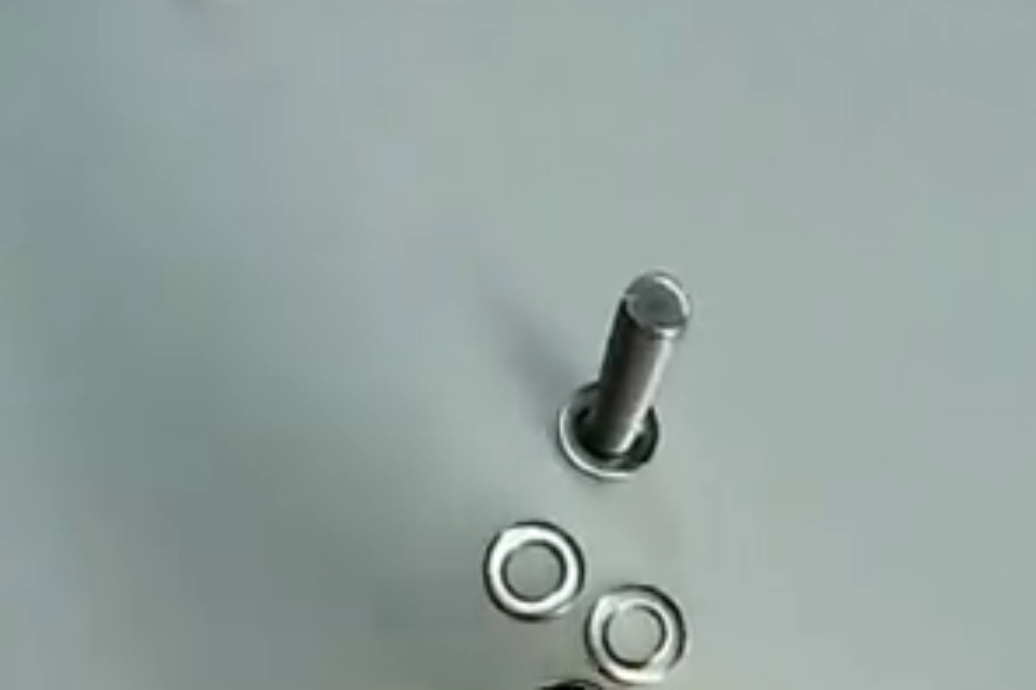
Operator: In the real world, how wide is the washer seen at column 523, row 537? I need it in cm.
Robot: ~1.9 cm
